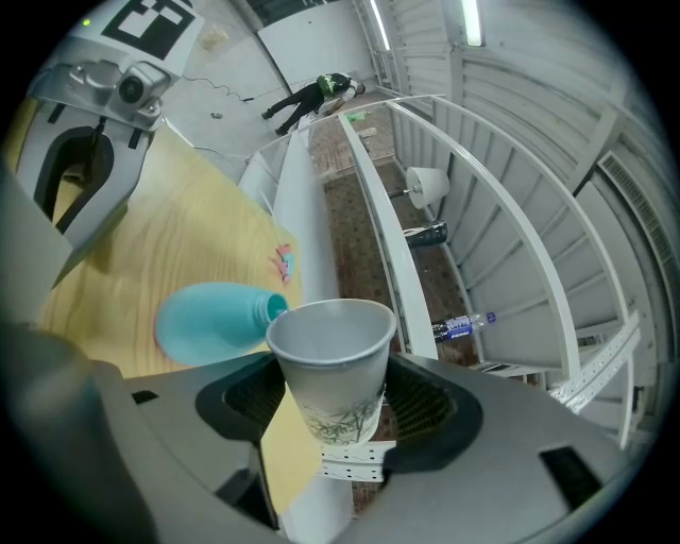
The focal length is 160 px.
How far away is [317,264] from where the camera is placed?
881 mm

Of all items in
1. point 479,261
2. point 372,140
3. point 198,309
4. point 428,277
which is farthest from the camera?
point 372,140

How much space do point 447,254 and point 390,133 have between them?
78.69 inches

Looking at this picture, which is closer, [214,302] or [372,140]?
[214,302]

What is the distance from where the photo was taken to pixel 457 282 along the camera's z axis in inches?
33.30

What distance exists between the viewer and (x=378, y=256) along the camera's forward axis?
1132 millimetres

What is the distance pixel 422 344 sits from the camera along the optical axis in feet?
0.97

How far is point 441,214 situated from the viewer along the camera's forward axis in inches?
35.27

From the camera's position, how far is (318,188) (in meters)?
1.33

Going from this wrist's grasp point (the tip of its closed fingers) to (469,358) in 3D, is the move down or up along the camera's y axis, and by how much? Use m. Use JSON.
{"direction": "down", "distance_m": 0.432}

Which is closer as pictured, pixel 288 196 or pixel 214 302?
pixel 214 302

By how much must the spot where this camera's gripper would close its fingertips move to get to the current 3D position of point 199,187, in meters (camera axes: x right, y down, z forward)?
(-0.200, -0.182, 0.076)

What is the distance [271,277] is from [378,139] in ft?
7.87

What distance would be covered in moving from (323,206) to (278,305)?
1383 millimetres

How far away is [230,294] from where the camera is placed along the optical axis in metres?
0.10

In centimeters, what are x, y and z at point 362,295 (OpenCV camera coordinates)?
(17.6, 15.6, 105.9)

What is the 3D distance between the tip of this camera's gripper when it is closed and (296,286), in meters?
0.31

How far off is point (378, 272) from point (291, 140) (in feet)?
3.94

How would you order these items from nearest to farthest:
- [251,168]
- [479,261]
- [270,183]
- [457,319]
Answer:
1. [457,319]
2. [479,261]
3. [251,168]
4. [270,183]

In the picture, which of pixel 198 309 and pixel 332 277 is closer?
pixel 198 309

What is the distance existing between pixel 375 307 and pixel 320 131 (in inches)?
142.47

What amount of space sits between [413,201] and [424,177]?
0.16 m

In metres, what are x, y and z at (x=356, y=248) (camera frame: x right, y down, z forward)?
(0.154, -0.188, 1.223)

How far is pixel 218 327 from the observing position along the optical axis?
3.57 inches

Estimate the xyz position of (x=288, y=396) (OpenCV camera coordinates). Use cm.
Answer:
(-9.4, 24.6, 26.5)

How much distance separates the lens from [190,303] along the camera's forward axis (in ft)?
0.32

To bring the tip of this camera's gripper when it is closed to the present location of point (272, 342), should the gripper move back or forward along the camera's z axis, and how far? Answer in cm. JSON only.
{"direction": "back", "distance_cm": 3.4}
